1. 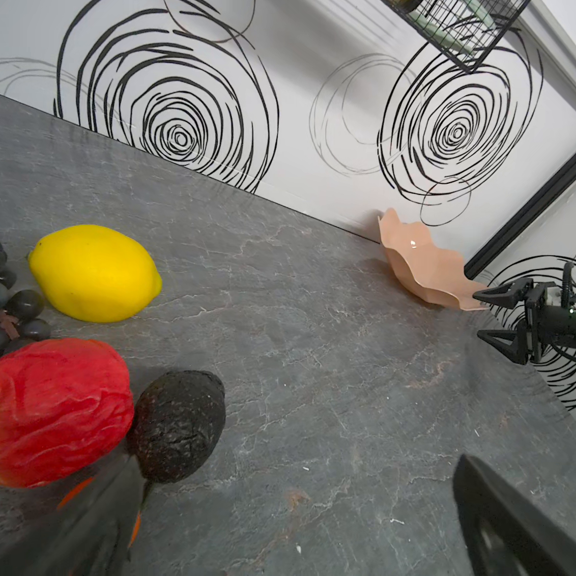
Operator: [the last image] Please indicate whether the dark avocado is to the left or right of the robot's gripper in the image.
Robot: left
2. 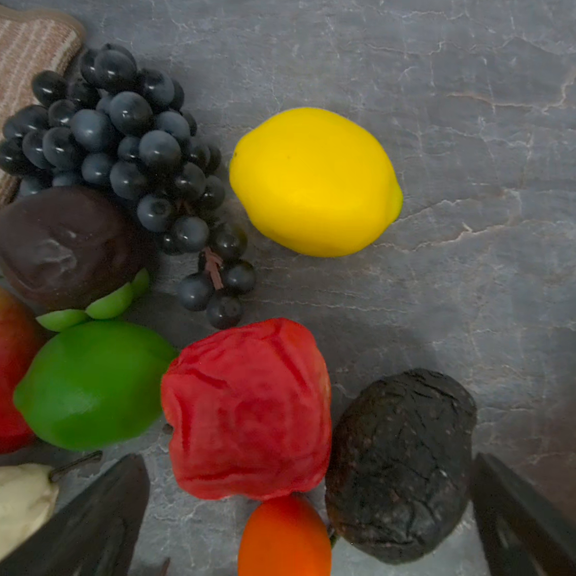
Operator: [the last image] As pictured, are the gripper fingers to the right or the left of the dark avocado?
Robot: left
